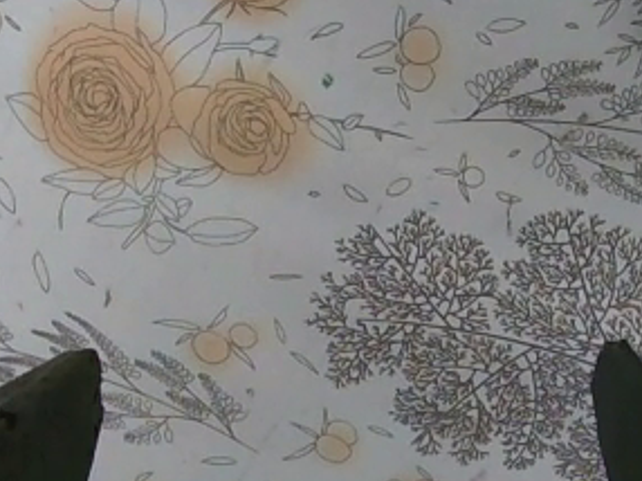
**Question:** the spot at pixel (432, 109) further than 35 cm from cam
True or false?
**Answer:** False.

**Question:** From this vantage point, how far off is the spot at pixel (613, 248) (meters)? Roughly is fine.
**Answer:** 0.23 m.

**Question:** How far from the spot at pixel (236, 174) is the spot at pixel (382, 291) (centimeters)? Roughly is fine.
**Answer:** 5 cm.

